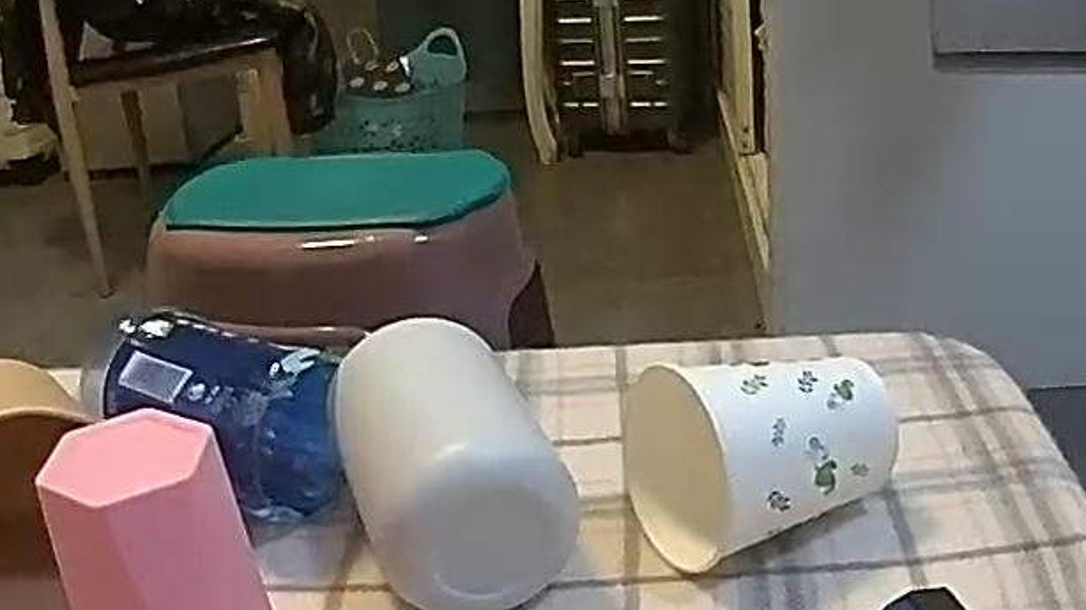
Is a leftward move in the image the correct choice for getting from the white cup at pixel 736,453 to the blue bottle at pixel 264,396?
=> Yes
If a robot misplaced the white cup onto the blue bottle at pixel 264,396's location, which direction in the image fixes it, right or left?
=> Right
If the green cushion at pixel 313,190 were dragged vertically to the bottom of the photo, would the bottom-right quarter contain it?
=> No
